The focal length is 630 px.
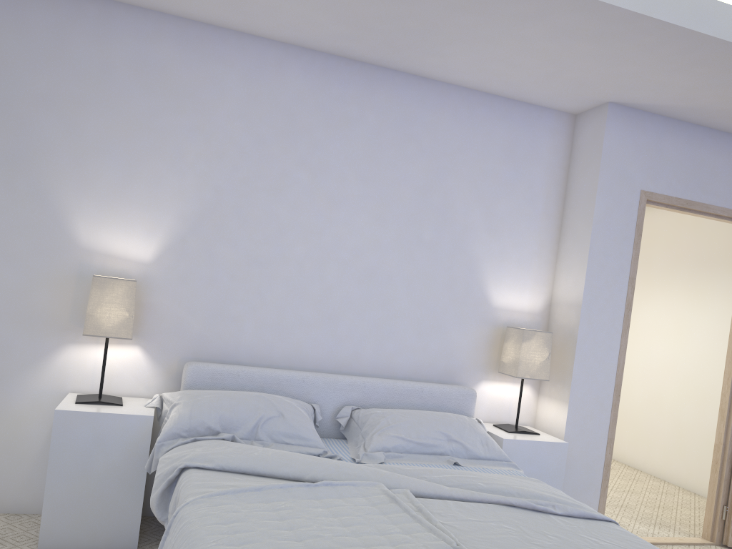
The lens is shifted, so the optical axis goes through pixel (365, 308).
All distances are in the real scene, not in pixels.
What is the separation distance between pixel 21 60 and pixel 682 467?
5.52 meters

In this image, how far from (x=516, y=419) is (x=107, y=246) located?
237 cm

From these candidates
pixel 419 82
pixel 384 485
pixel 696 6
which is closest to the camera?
pixel 384 485

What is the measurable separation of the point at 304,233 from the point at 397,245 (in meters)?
0.53

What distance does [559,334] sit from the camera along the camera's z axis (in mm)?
3718

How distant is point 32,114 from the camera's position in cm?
296

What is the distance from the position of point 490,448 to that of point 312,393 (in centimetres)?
94

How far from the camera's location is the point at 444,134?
3.58 metres

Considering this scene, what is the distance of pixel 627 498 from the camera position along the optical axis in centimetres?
476

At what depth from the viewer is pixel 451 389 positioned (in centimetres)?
349

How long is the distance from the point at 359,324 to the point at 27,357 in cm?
165

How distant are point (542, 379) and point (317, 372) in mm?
1257

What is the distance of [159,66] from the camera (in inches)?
123

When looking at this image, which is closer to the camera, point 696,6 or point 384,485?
point 384,485

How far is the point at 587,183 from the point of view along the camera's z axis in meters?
3.63

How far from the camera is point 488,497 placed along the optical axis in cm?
237

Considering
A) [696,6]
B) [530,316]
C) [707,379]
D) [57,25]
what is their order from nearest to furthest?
[696,6] < [57,25] < [530,316] < [707,379]

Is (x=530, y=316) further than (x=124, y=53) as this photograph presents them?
Yes

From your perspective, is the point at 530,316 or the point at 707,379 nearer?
the point at 530,316

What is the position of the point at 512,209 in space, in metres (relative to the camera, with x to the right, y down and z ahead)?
(0.86, -0.59, 3.73)

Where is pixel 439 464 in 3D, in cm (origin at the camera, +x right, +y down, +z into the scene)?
(35, 74, 299)

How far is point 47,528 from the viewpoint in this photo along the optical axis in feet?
8.82

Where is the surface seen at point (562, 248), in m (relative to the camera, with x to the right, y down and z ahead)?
(1.18, -0.36, 3.79)
